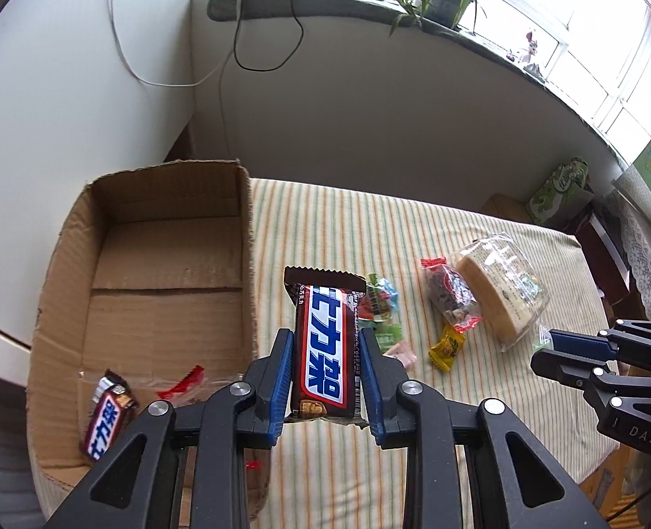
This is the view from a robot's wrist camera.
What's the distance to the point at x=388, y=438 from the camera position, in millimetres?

Estimated at 62 mm.

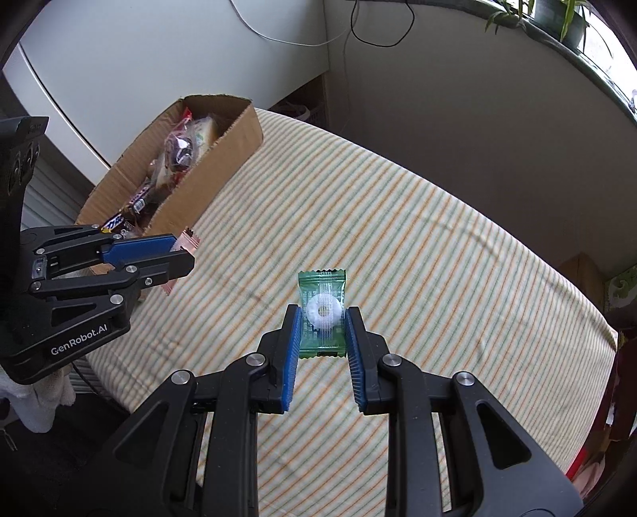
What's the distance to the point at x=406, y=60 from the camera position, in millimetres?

Estimated at 420 mm.

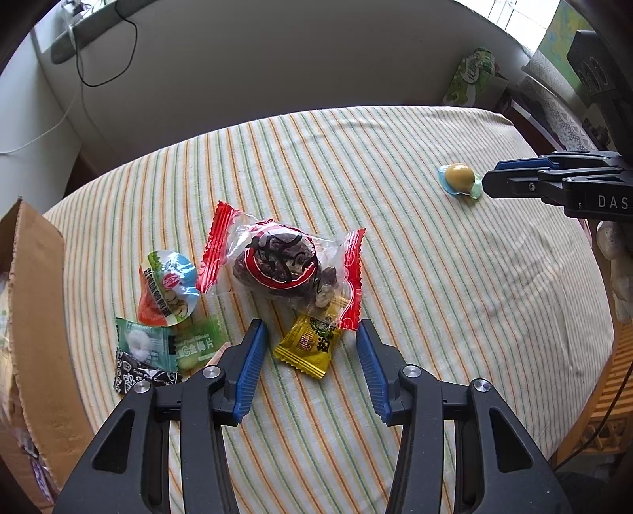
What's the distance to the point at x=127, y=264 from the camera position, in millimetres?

Estimated at 128 mm.

